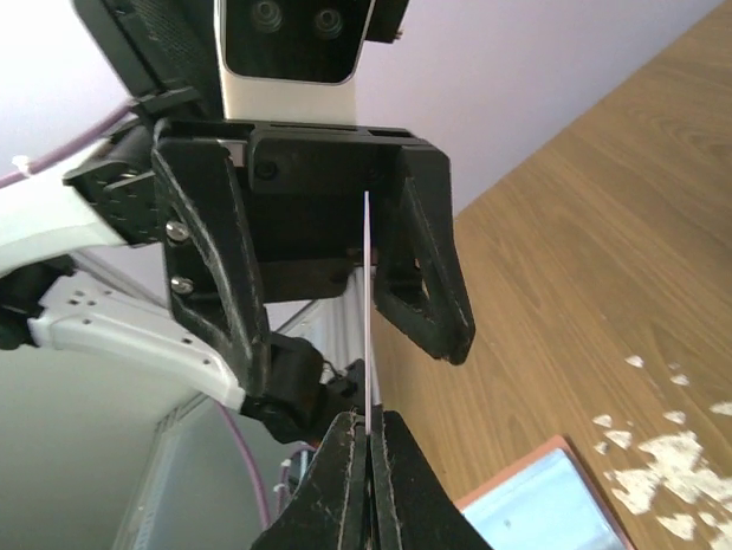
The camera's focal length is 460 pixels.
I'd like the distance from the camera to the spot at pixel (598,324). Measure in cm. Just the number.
38.9

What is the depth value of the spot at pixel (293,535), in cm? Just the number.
5.3

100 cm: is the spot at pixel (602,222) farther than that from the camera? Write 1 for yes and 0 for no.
0

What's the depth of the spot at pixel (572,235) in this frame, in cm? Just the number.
47.4

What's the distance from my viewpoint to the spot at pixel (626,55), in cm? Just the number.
59.9

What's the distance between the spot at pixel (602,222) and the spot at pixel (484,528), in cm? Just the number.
30.4

